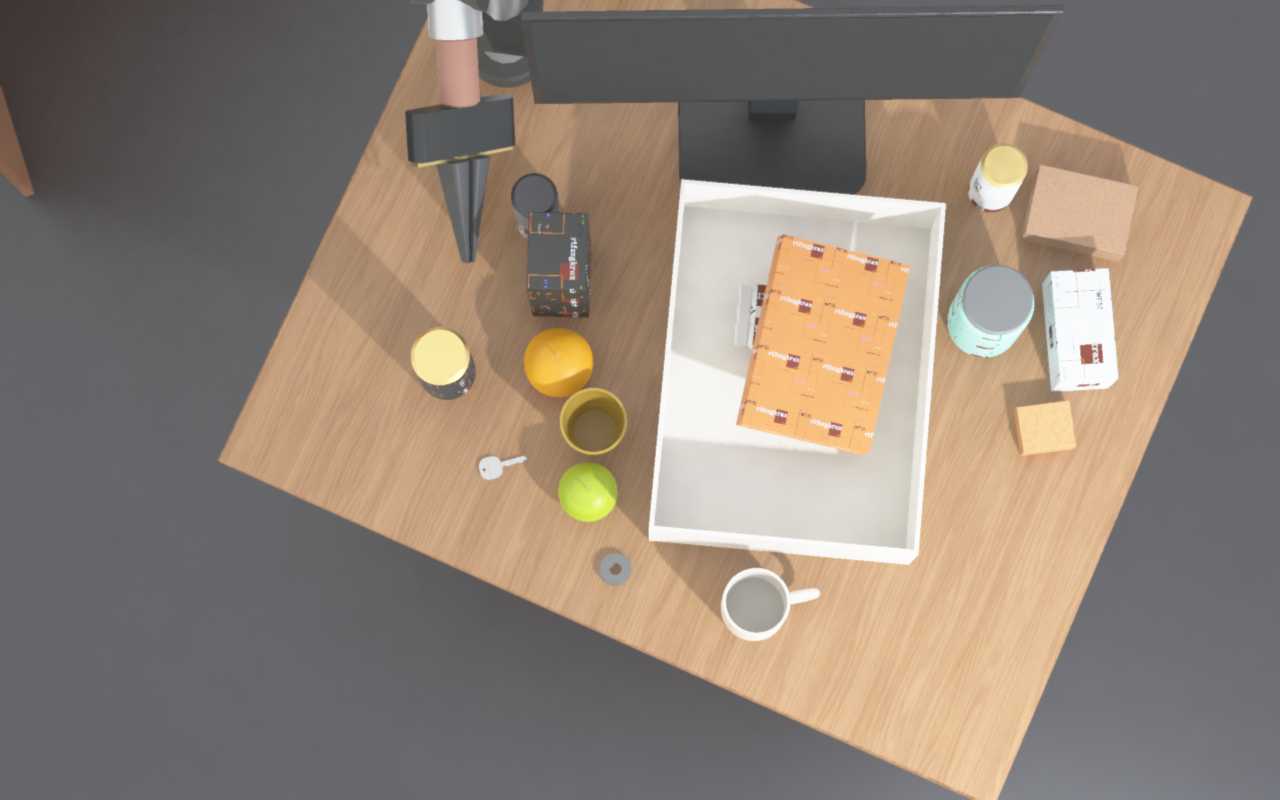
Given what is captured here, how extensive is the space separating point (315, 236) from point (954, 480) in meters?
1.306

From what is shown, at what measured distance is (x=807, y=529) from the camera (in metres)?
3.235

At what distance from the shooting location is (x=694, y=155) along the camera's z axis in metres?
3.294

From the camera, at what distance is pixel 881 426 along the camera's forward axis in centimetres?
325.2

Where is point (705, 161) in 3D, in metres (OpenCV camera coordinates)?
(0.077, -0.280, 3.293)

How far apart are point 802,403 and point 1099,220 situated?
42.1 cm

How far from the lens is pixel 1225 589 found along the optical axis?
4097mm

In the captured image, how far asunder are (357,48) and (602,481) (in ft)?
4.154

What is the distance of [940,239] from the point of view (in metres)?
3.166

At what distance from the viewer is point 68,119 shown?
13.804 feet

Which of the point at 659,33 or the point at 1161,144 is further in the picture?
the point at 1161,144

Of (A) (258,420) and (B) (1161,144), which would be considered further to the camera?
(B) (1161,144)

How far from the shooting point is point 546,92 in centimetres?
312.0

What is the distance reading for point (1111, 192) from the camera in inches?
128.08

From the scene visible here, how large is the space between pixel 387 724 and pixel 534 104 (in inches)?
44.98

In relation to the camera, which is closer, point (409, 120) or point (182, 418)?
point (409, 120)

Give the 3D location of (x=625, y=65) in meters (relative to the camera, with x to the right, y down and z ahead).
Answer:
(-0.016, -0.359, 3.013)
